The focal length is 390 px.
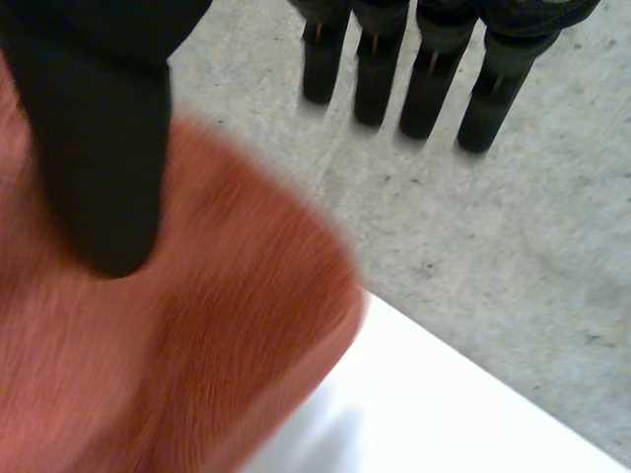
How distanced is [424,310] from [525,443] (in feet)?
0.65

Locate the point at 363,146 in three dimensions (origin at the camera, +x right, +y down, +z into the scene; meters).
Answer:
(0.074, -0.126, 0.564)

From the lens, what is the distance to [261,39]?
0.63 metres

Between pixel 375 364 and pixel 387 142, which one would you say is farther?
pixel 387 142

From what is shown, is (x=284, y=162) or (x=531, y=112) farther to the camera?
(x=284, y=162)

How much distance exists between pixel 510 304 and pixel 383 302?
16.2 centimetres

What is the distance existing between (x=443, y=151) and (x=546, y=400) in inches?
13.30

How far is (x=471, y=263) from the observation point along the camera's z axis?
505mm

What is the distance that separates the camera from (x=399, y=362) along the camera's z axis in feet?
1.29

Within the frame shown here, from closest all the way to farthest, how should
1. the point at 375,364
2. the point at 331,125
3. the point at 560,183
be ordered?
the point at 375,364 → the point at 560,183 → the point at 331,125

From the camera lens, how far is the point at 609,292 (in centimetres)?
44.2

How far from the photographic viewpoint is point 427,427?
0.31 metres

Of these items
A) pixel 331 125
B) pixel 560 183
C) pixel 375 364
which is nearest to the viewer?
pixel 375 364

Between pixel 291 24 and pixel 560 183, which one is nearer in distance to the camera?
pixel 560 183

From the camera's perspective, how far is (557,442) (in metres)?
0.41

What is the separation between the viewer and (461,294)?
51.2cm

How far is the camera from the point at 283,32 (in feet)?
2.01

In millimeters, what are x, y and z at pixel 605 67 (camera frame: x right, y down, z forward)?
(334, -188, 437)

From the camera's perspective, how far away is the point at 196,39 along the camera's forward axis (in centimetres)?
68.9

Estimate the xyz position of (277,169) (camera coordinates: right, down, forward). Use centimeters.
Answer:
(-5.6, -10.2, 62.7)

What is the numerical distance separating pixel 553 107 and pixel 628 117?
74 millimetres

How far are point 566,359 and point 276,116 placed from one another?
1.711ft

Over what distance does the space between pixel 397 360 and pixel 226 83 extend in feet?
1.72
